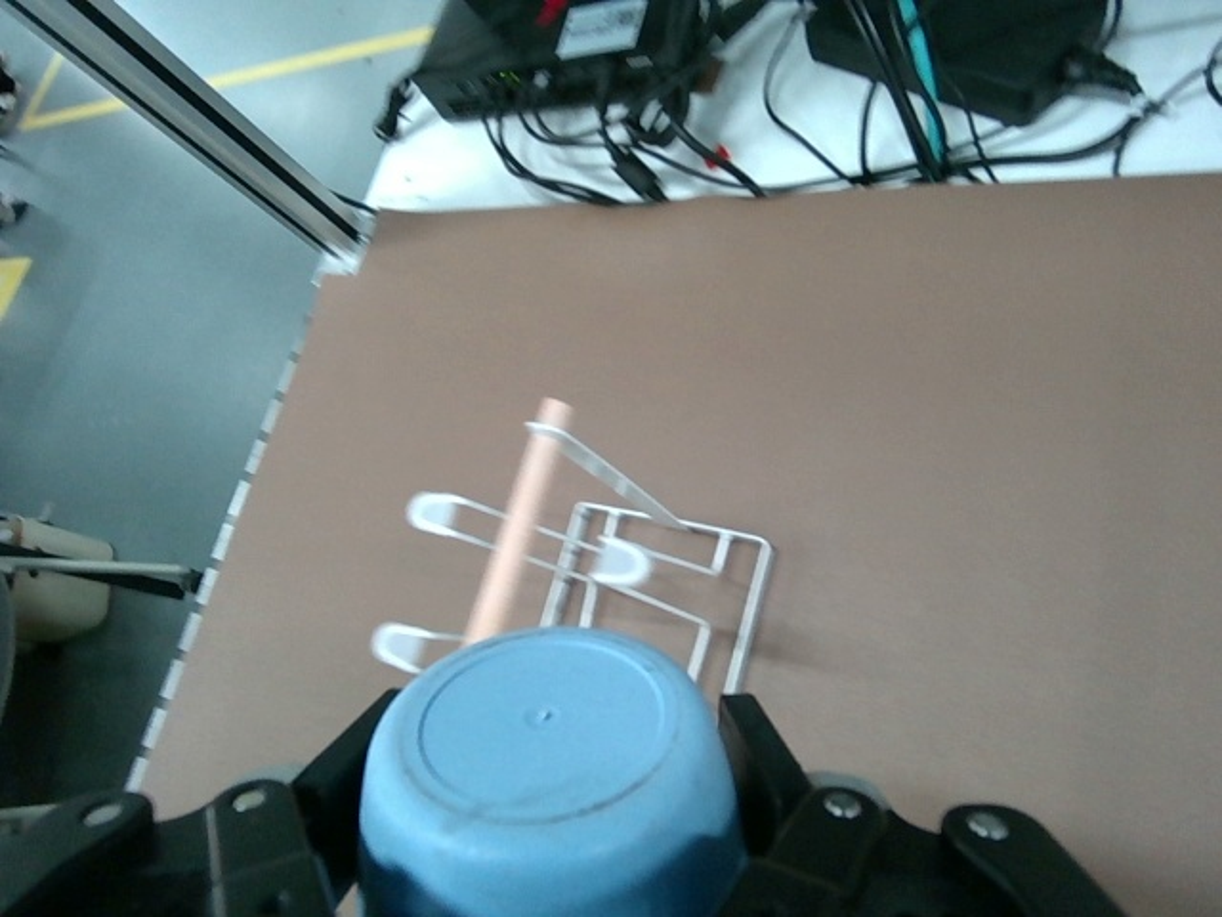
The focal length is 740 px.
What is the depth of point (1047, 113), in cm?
47.8
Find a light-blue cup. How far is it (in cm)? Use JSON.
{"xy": [548, 778], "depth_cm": 10.9}
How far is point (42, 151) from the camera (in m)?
2.981
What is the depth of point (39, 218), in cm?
280.7
